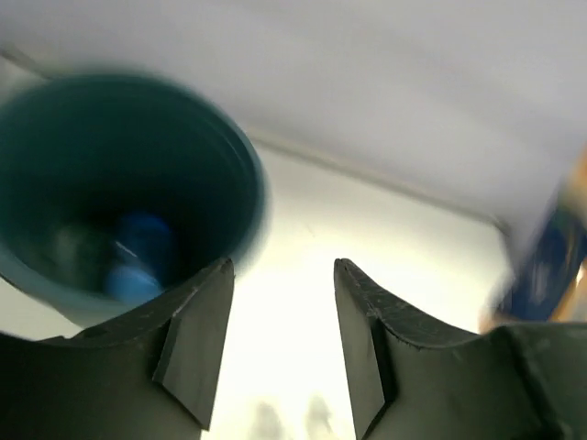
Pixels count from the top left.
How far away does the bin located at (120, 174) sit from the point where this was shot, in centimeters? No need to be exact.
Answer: 42 centimeters.
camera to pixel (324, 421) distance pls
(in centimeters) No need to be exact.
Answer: 52 centimeters.
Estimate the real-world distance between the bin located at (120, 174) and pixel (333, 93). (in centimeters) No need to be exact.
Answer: 38 centimeters.
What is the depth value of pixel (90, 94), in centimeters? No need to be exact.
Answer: 32 centimeters.
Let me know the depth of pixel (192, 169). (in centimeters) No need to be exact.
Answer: 40 centimeters.
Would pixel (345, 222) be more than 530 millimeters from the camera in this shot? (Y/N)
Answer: Y.
